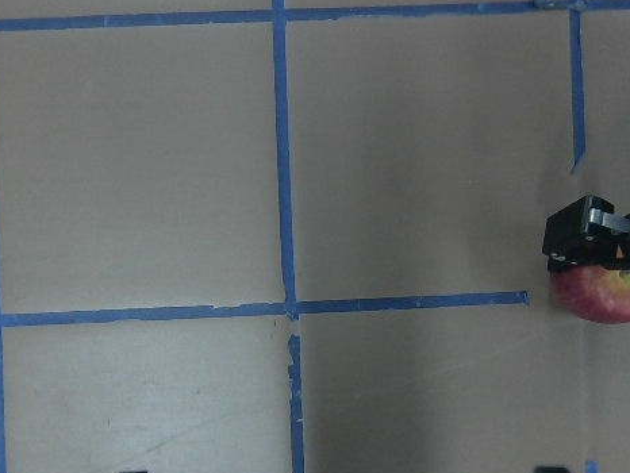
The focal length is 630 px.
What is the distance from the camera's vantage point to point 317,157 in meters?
0.512

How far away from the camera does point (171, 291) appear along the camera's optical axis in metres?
0.501

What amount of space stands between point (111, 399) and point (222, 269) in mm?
138

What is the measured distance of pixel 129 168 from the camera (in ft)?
1.651

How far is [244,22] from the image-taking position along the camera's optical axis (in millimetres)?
514

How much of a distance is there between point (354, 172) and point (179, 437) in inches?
10.14

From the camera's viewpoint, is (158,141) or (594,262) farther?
(158,141)

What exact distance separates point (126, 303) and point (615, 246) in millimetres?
362

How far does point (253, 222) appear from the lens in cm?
50.7

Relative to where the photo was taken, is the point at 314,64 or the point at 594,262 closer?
the point at 594,262

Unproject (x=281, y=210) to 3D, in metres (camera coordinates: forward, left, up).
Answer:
(0.509, 0.027, 0.021)

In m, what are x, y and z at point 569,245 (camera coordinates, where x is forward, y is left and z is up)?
(0.435, -0.173, -0.006)

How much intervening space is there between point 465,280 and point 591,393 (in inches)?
5.46

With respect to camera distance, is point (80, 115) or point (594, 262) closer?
point (594, 262)

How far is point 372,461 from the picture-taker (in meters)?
0.505

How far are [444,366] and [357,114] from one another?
21.7 cm

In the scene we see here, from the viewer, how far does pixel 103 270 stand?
1.637ft

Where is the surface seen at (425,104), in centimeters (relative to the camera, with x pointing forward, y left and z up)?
(51.9, -8.9, 10.7)

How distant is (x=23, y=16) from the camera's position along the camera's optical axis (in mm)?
503

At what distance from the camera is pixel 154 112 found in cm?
50.6

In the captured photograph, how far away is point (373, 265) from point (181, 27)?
248mm
